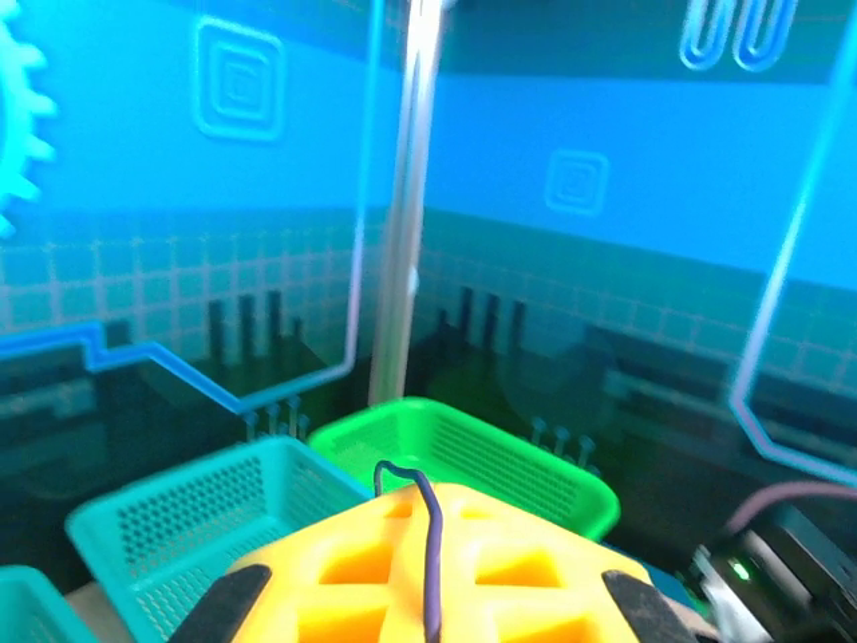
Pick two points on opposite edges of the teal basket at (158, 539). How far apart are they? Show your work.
Actual size: about 26.2 cm
Edge pixels: (103, 587), (305, 446)
Apparent size = sqrt((305 - 103)^2 + (587 - 446)^2) = 246 px
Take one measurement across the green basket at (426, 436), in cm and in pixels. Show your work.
Actual size: about 39.6 cm
Edge pixels: (326, 426), (613, 493)
Apparent size = sqrt((613 - 326)^2 + (493 - 426)^2) = 295 px
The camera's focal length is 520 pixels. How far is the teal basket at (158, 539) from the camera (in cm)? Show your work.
Distance from the camera = focal length * actual size / apparent size = 520 * 26.2 / 246 = 55.4 cm
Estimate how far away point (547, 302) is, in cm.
72.0
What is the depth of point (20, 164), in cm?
42.3
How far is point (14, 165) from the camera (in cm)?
41.9
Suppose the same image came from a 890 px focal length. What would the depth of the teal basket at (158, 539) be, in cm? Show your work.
Distance from the camera = focal length * actual size / apparent size = 890 * 26.2 / 246 = 94.8 cm
